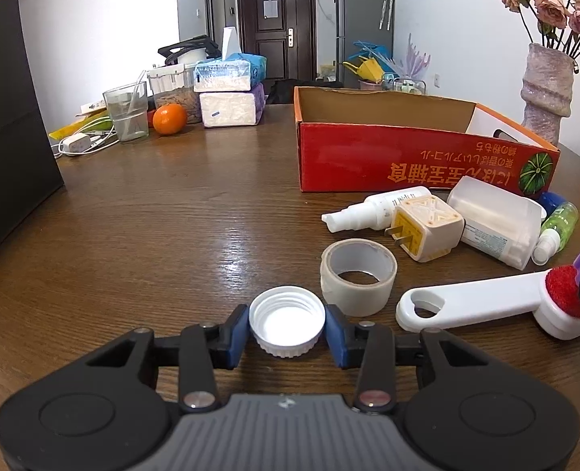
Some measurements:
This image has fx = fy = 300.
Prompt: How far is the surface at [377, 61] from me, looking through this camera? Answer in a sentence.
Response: The surface at [377, 61] sits about 228.8 cm away.

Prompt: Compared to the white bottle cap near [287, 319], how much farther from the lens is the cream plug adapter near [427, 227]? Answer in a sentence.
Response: I'd say 4.0 cm.

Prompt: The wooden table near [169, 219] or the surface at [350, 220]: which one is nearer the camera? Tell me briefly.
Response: The surface at [350, 220], I think.

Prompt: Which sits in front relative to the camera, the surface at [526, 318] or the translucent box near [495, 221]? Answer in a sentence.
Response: It's the surface at [526, 318].

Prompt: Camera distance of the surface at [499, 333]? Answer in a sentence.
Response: It's about 15.0 cm away.

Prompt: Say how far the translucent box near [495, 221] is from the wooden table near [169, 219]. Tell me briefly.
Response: Approximately 28.1 cm.

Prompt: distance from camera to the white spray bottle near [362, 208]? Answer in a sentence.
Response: I'd say 22.5 cm.

